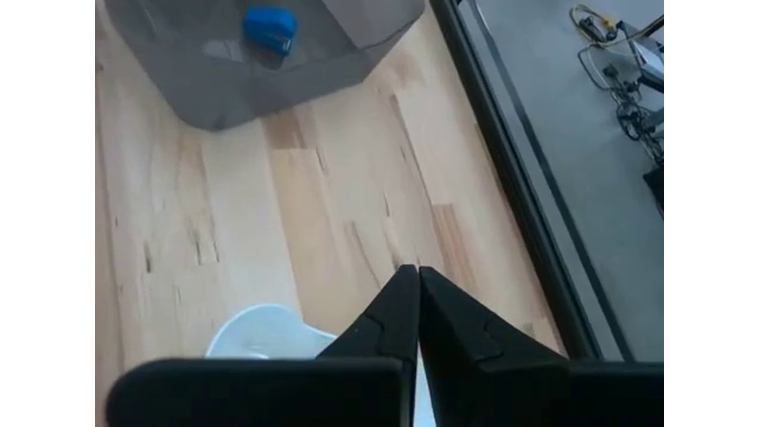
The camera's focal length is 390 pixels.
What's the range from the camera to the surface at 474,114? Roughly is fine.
around 0.41 m
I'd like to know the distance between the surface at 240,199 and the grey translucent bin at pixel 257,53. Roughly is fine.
around 0.13 m
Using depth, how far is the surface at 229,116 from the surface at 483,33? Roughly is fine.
around 2.34 m
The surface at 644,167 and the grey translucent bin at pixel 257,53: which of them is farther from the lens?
the surface at 644,167
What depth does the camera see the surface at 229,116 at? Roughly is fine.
around 0.26 m
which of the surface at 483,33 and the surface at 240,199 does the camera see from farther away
the surface at 483,33
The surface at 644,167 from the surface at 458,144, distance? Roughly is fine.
around 2.67 m
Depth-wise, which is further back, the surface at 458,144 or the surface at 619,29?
the surface at 619,29
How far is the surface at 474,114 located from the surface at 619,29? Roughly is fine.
around 3.36 m
